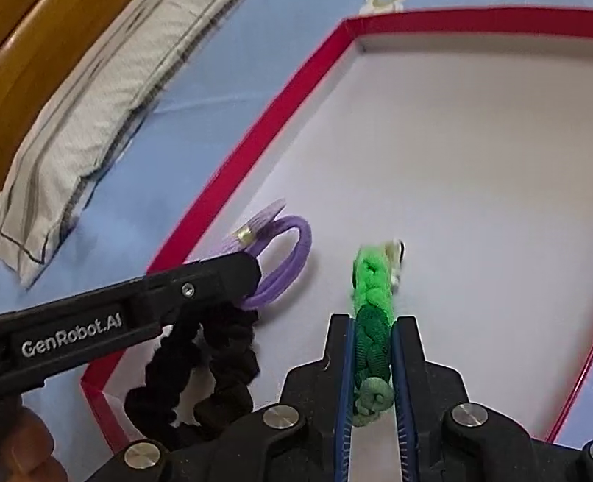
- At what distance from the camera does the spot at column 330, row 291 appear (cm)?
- approximately 20.2 cm
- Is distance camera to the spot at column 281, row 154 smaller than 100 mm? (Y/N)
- N
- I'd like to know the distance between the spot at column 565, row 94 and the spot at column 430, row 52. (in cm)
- approximately 9.8 cm
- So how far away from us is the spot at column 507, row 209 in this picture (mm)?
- approximately 168 mm
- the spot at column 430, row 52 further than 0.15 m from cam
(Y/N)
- Y
